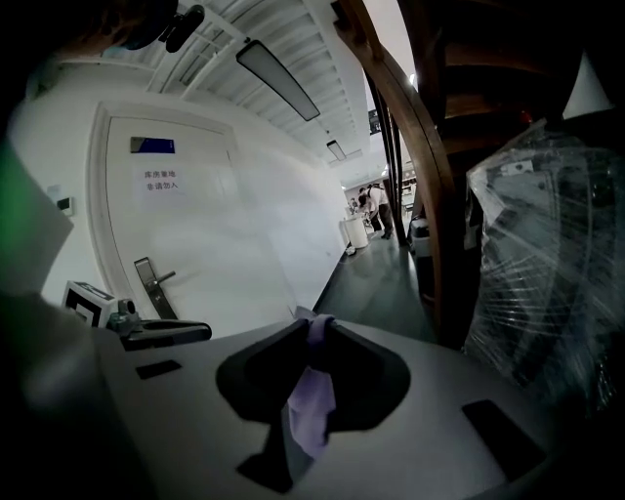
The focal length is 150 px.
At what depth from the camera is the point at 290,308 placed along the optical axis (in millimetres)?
1286

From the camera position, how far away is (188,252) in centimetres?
65.0

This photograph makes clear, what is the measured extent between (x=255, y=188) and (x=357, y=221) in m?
2.503

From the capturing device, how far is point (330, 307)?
1651 millimetres

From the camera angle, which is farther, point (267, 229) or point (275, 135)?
point (275, 135)

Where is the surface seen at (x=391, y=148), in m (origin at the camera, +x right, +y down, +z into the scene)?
(0.759, -1.018, 1.245)

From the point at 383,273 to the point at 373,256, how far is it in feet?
2.509

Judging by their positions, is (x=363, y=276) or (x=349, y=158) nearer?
(x=363, y=276)

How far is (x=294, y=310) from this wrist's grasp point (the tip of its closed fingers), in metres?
1.345

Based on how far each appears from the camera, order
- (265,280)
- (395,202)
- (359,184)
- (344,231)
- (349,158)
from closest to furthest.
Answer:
(265,280)
(395,202)
(344,231)
(349,158)
(359,184)

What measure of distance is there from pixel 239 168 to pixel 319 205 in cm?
169.9

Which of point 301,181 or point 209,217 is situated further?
point 301,181

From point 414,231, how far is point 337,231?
7.112ft

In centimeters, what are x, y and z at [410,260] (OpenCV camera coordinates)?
(138.4, 17.0, 196.0)

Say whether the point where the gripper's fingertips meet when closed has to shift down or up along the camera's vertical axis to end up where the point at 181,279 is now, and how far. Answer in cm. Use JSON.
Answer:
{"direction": "down", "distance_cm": 10.4}

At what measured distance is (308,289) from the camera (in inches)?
63.99

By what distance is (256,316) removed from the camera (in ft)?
3.093

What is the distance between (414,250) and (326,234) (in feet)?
5.286

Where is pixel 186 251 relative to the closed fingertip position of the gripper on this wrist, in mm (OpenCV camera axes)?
(-687, -39, 530)

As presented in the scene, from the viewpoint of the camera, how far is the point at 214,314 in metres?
0.693

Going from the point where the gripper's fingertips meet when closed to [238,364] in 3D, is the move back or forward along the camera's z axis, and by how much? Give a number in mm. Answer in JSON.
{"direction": "back", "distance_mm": 61}

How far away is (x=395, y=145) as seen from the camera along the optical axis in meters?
1.034

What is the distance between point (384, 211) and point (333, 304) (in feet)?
8.289

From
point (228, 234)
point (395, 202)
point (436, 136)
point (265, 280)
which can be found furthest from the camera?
point (395, 202)

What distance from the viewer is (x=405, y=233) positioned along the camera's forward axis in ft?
8.305

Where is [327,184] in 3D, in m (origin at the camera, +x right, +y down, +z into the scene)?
(0.278, -1.615, 3.507)

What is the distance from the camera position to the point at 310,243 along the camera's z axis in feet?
6.328
